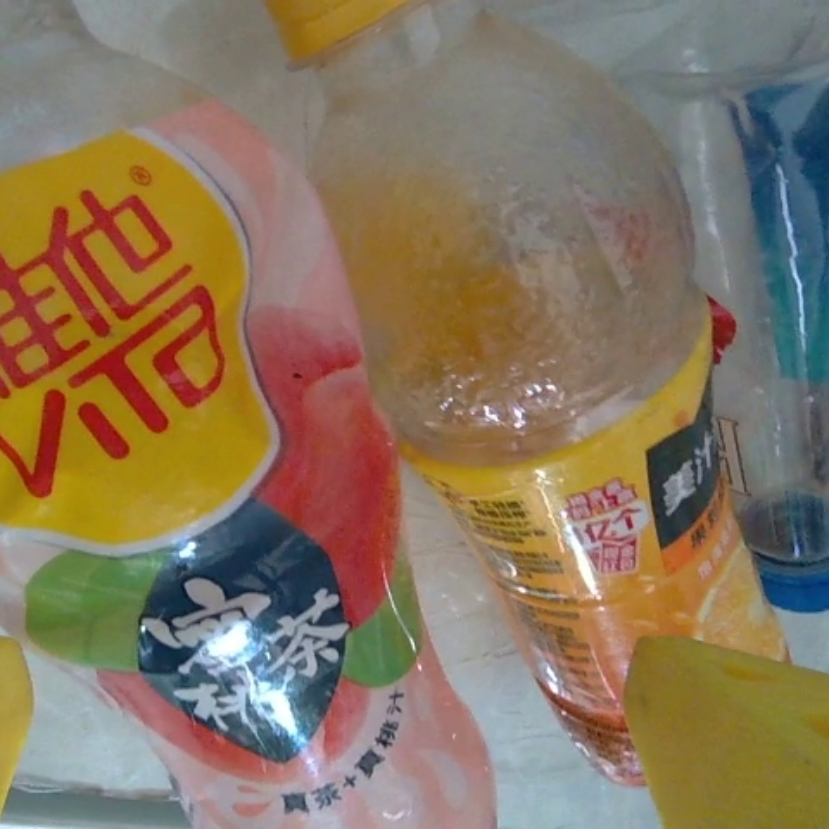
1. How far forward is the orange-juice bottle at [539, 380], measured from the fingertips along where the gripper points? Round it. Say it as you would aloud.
Three centimetres
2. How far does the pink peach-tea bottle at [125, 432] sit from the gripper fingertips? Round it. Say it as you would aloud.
Five centimetres
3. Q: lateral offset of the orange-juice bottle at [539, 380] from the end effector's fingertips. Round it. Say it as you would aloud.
Right by three centimetres
